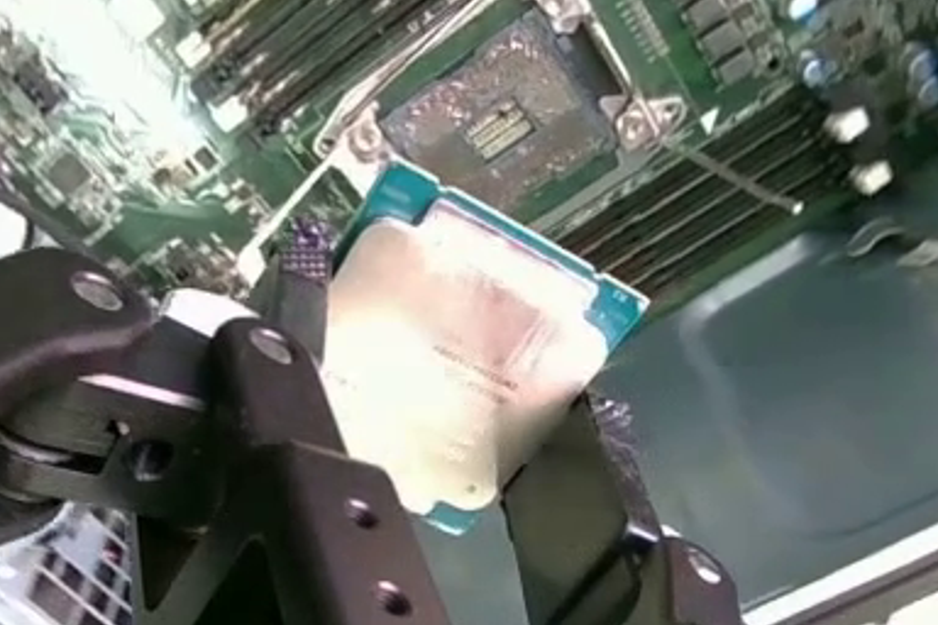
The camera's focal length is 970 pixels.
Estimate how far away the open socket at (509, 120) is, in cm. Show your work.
True span ≈ 6.8 cm
Edge pixels: (442, 24), (564, 198)
Apparent span = √((564 − 442)² + (198 − 24)²) = 213 px
Depth = focal length × true span ÷ apparent span = 970 × 6.8 ÷ 213 = 31.0 cm
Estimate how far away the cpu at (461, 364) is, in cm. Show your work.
True span ≈ 4.1 cm
Edge pixels: (329, 288), (555, 419)
Apparent span = √((555 − 329)² + (419 − 288)²) = 261 px
Depth = focal length × true span ÷ apparent span = 970 × 4.1 ÷ 261 = 15.2 cm
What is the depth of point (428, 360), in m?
0.145
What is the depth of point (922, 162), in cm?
31.2
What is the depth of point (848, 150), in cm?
29.9
